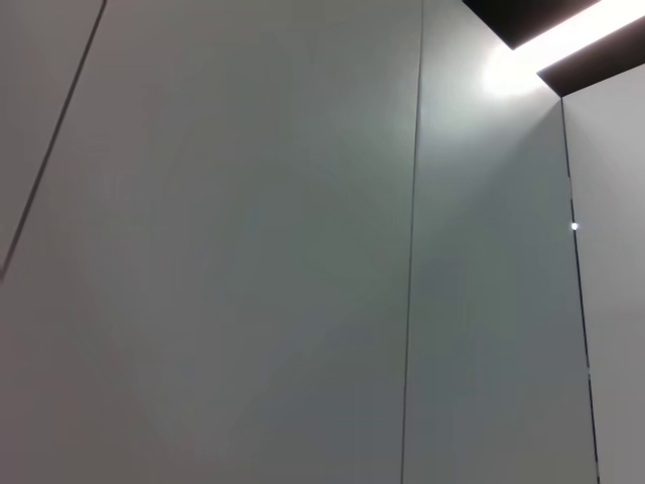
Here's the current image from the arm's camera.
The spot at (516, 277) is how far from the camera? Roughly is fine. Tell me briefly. Approximately 0.88 m.
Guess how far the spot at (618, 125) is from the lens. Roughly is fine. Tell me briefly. Estimated at 1.07 m.
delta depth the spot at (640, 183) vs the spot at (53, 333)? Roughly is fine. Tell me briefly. Around 0.61 m, I think.
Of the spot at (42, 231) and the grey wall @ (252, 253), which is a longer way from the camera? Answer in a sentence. It's the grey wall @ (252, 253).
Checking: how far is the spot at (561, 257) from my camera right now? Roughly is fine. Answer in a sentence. That's 1.01 m.
